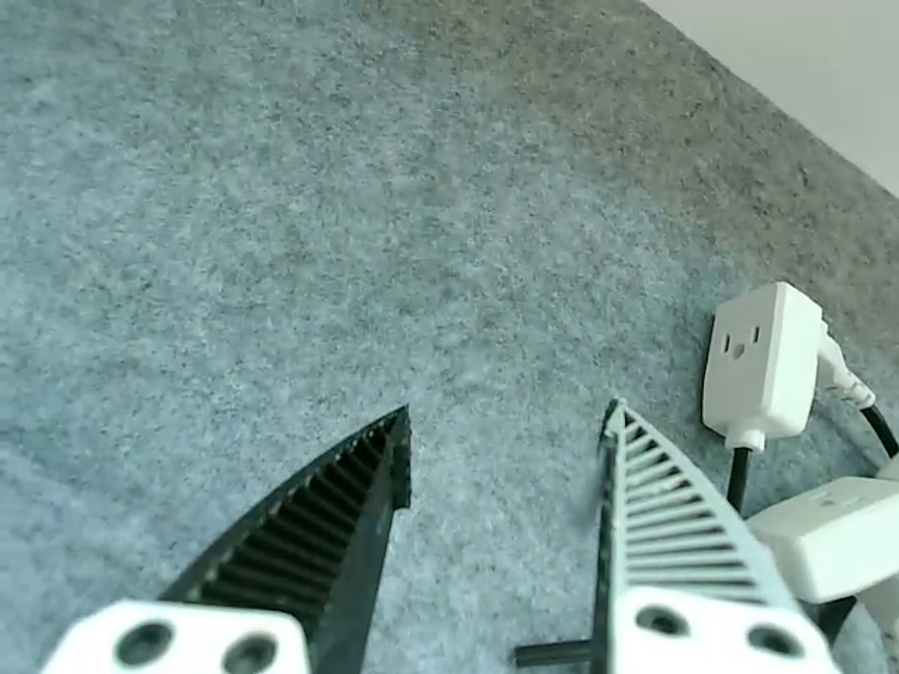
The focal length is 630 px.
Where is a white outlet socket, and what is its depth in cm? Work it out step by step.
Pixel: (766, 358)
Endpoints: (752, 448), (771, 284)
Apparent span = sqrt((771 - 752)^2 + (448 - 284)^2) = 165 px
Actual span: about 5.8 cm
Distance from the camera = focal length * actual span / apparent span = 630 * 5.8 / 165 = 22.1 cm
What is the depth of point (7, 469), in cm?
14.9
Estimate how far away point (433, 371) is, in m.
0.197
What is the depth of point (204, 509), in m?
0.160
